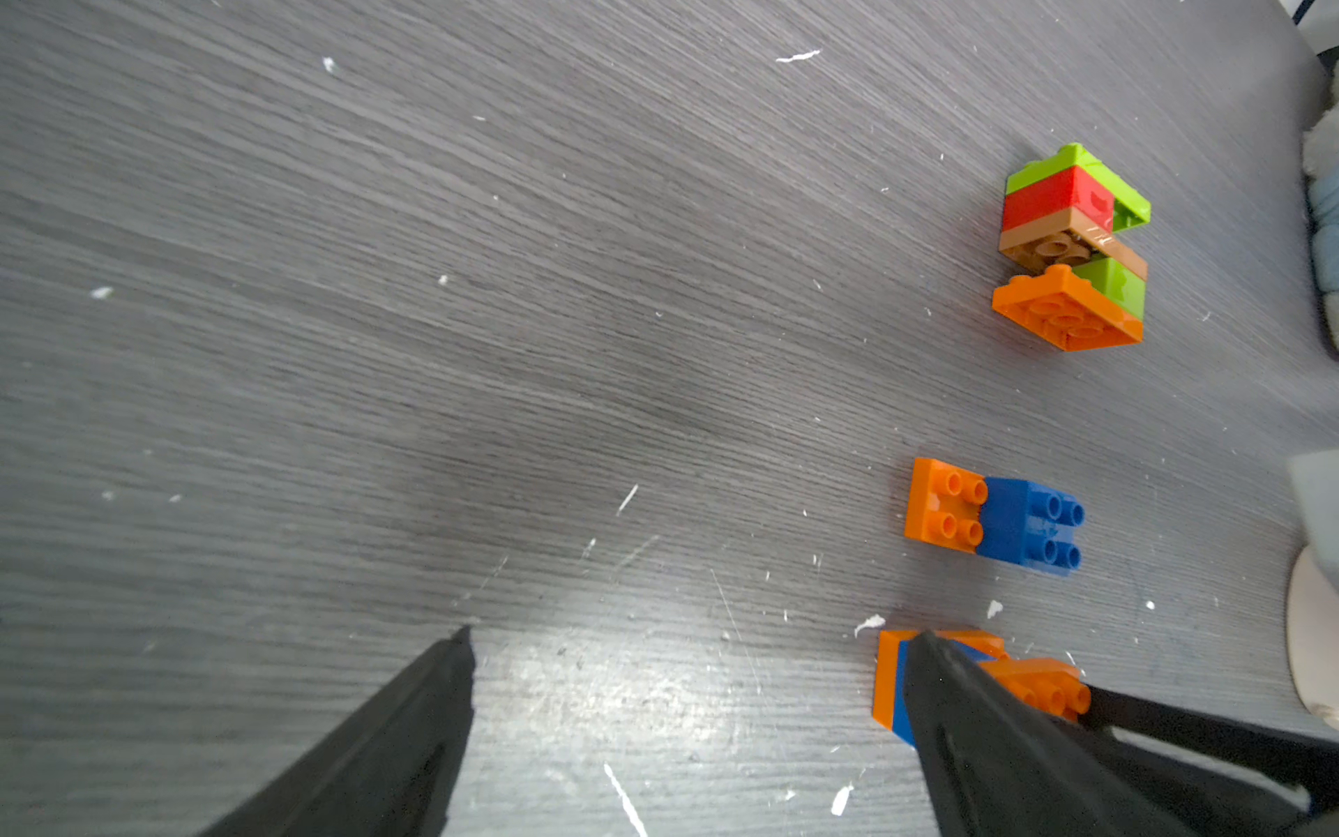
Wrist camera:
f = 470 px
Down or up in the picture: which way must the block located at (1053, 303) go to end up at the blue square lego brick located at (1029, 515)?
Down.
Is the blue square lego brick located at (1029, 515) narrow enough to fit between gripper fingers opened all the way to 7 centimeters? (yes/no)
Yes.
